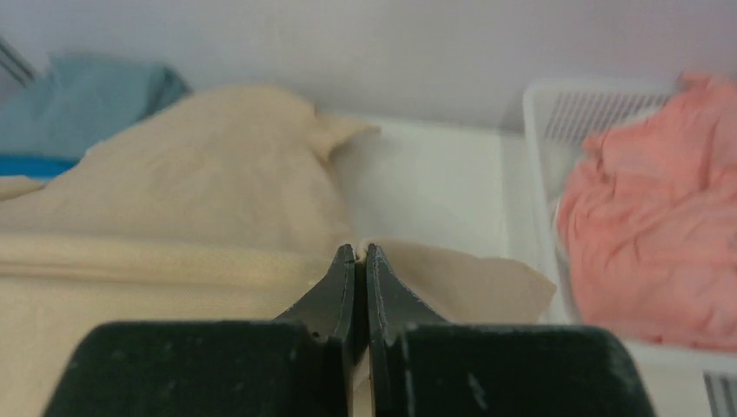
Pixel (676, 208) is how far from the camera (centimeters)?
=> The camera is 42.1 cm from pixel (676, 208).
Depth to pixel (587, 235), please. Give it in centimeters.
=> I'd say 45.2 cm.
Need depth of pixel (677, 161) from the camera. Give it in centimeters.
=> Depth: 45.3 cm.
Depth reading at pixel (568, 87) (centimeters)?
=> Roughly 49.5 cm from the viewpoint.
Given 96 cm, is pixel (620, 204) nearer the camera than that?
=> Yes.
